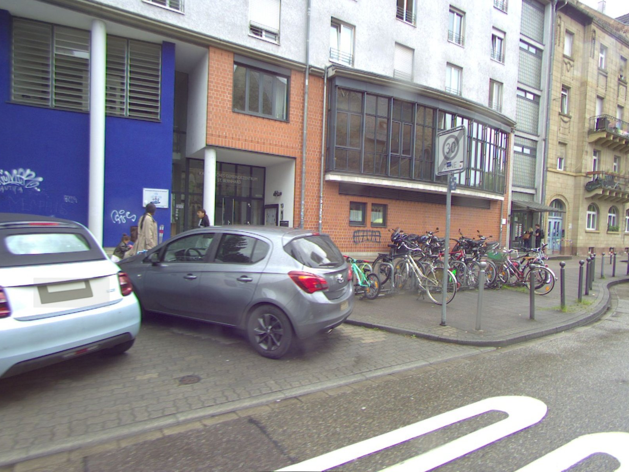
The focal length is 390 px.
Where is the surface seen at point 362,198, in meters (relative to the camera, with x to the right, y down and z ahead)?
(2.12, -1.63, 17.41)

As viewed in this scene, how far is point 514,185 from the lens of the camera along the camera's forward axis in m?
24.4

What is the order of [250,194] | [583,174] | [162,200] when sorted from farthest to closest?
1. [583,174]
2. [250,194]
3. [162,200]

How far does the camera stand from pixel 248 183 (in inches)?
676

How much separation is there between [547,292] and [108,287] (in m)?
9.80

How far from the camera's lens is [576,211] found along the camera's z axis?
2748 centimetres

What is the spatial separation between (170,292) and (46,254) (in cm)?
180

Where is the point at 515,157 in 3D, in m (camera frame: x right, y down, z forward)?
(12.44, -4.65, 24.55)

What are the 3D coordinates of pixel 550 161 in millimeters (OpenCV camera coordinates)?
(15541, -4698, 26144)

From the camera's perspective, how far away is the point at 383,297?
307 inches

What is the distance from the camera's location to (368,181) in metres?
16.9

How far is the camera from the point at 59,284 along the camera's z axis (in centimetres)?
334

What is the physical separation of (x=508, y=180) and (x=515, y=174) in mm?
1347

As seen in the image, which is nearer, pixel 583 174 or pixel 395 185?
pixel 395 185

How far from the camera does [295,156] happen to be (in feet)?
50.5

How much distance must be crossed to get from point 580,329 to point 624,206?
3462 cm

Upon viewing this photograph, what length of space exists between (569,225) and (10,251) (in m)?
31.9

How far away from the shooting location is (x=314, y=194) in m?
15.9

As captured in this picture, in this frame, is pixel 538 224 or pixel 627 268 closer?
pixel 627 268

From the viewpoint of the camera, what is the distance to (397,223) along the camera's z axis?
18.6 meters

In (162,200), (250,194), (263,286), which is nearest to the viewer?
(263,286)

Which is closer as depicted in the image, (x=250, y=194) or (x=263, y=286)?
(x=263, y=286)

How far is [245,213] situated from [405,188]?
7.77 m
